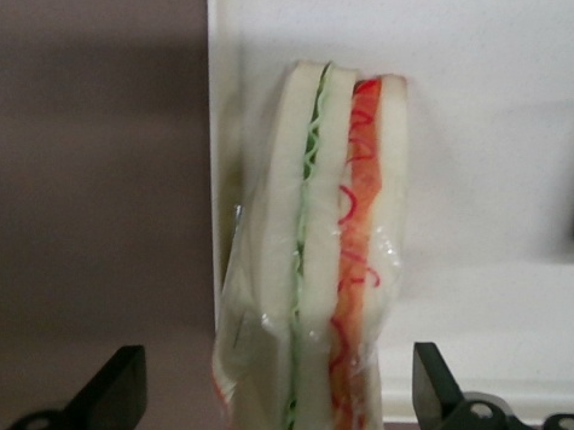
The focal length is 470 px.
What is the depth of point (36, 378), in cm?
24.7
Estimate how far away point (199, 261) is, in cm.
22.8
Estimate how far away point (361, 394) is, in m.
0.141
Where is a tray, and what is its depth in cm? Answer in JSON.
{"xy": [500, 22], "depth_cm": 19.6}
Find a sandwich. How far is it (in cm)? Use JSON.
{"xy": [325, 263], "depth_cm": 15.4}
